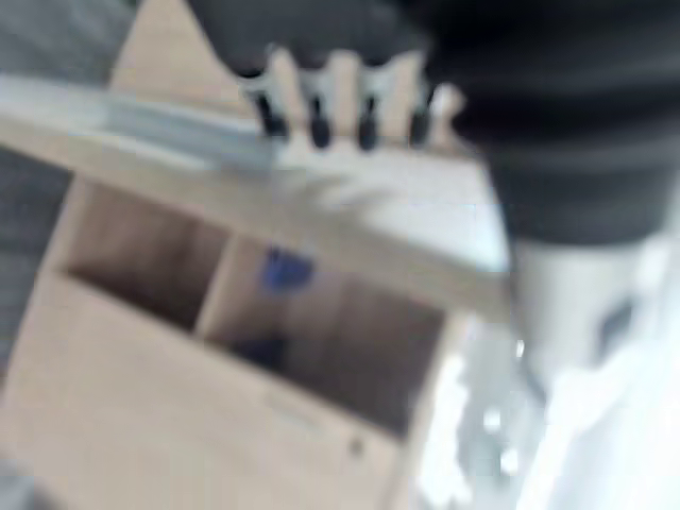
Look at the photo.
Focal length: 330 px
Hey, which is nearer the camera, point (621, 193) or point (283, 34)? point (621, 193)
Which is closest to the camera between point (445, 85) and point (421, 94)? point (445, 85)
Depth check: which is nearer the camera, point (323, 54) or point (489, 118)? point (489, 118)
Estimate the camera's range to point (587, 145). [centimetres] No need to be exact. 6
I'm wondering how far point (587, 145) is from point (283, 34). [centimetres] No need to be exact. 8
